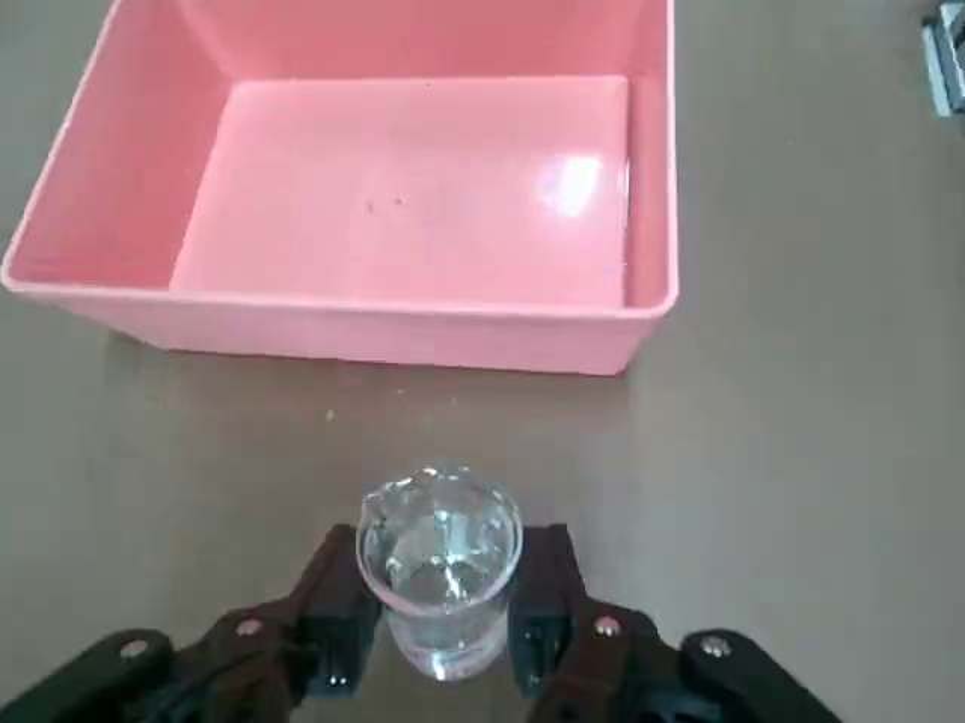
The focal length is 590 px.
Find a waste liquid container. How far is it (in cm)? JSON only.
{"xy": [406, 326], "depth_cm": 27.5}
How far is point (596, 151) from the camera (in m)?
0.39
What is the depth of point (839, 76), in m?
0.39
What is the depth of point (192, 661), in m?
0.09
